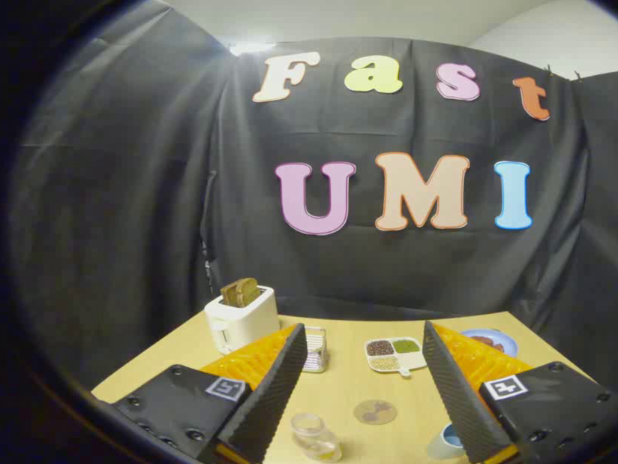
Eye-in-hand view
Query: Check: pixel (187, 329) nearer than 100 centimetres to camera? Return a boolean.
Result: True
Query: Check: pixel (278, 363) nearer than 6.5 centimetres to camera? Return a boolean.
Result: False
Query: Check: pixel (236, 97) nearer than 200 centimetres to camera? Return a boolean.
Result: True
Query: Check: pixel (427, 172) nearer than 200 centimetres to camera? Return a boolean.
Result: True
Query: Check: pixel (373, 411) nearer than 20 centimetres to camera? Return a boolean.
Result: False
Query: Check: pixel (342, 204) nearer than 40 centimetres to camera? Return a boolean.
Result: False
